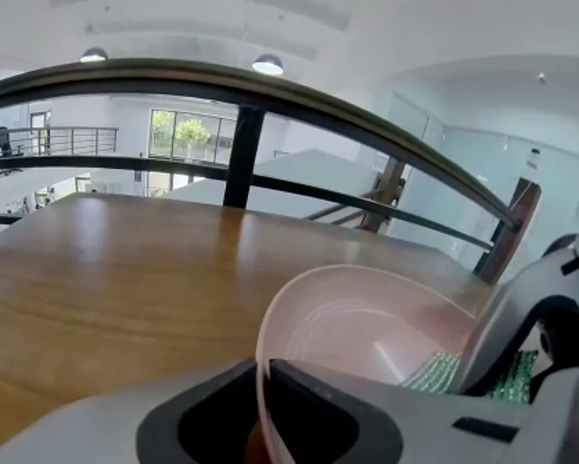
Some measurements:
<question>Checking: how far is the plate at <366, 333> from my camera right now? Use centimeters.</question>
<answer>16.9cm.</answer>
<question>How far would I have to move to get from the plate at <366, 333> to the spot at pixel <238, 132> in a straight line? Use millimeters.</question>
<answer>466mm.</answer>
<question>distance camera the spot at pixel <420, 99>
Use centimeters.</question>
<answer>308.8cm.</answer>
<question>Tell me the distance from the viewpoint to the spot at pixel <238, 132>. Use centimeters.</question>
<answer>45.7cm.</answer>
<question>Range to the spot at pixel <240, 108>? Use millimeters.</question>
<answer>439mm.</answer>
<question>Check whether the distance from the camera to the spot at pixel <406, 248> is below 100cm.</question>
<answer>Yep.</answer>
